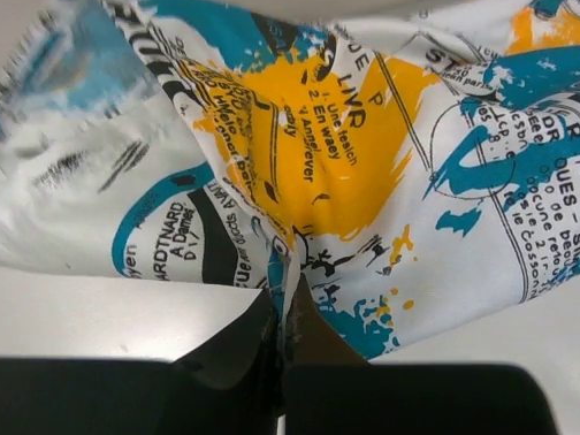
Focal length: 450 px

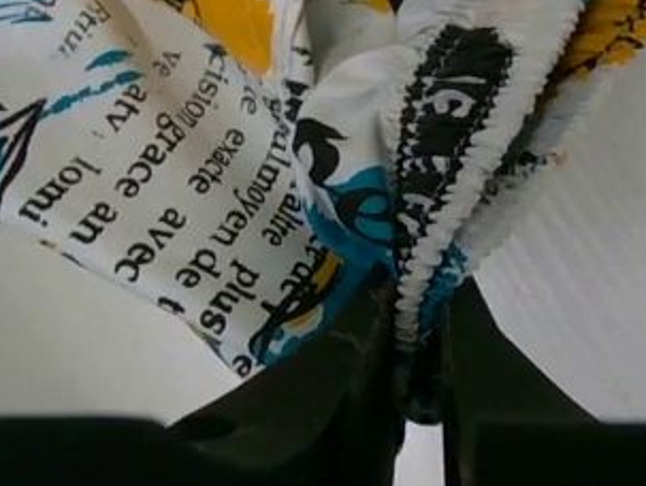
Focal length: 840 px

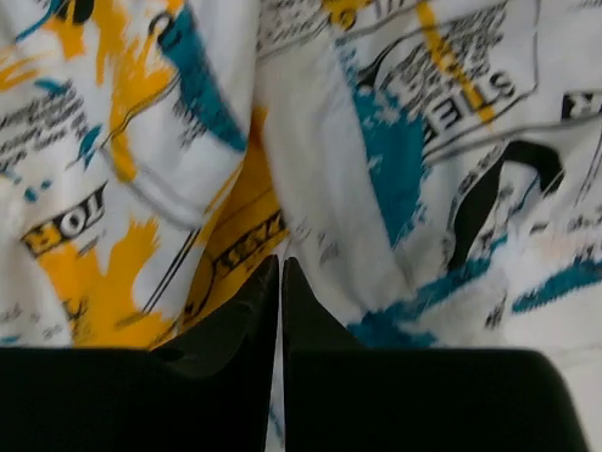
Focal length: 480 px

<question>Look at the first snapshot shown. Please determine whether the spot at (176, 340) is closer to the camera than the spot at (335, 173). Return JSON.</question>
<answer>{"result": false}</answer>
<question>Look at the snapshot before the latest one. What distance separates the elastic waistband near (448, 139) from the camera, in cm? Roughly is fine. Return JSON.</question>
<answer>{"result_cm": 13}</answer>
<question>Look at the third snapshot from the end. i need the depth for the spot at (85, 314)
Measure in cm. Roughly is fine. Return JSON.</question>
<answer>{"result_cm": 48}</answer>
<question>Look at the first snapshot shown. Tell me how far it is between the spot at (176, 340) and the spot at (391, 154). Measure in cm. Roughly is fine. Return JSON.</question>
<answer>{"result_cm": 38}</answer>
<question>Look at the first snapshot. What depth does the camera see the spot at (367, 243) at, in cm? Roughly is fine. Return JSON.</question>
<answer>{"result_cm": 16}</answer>
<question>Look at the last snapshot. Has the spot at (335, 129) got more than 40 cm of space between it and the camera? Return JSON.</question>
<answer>{"result": false}</answer>
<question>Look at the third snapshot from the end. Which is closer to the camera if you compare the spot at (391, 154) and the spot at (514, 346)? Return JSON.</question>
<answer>{"result": "spot at (391, 154)"}</answer>
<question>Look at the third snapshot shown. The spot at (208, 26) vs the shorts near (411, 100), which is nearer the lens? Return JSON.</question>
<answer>{"result": "spot at (208, 26)"}</answer>
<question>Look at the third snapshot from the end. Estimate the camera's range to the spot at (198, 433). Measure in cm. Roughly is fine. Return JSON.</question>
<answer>{"result_cm": 4}</answer>
